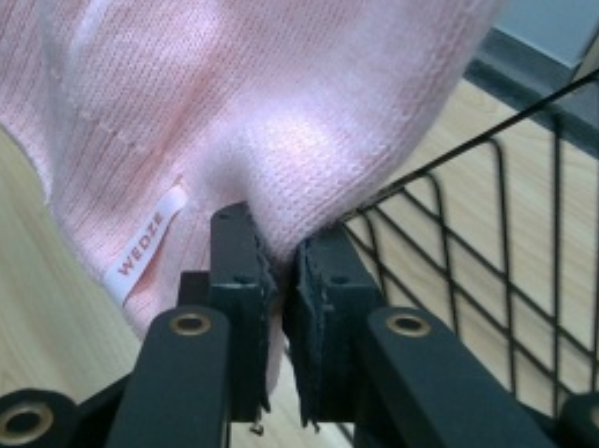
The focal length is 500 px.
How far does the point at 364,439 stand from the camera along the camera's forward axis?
76 millimetres

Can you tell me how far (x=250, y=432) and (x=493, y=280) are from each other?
0.196 meters

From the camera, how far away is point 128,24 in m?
0.121

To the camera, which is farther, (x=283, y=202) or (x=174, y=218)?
(x=174, y=218)

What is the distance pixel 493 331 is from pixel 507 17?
1.342m

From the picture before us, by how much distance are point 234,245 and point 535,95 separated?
4.973ft

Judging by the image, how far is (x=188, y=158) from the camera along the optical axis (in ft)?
0.456

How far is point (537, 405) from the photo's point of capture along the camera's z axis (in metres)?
0.321

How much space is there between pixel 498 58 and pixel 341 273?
63.36 inches

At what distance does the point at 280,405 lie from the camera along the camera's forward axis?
308mm

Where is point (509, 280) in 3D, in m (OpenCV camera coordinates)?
(0.142, 0.039, 0.369)

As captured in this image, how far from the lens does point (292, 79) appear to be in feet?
0.351

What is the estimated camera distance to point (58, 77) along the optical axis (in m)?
0.134

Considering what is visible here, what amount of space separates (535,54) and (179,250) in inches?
60.06

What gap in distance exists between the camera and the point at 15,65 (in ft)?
0.479

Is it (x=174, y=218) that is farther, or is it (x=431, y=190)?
(x=431, y=190)

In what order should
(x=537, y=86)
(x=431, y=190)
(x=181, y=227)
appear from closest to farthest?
(x=181, y=227) → (x=431, y=190) → (x=537, y=86)

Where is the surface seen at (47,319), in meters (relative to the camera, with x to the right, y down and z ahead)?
(-0.175, 0.067, 0.329)

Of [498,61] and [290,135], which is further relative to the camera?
[498,61]

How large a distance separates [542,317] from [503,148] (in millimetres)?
159

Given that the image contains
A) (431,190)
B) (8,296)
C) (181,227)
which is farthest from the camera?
(431,190)

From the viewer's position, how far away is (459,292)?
1.184 feet

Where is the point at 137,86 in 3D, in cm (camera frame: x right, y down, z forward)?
(-4.3, -3.7, 12.9)
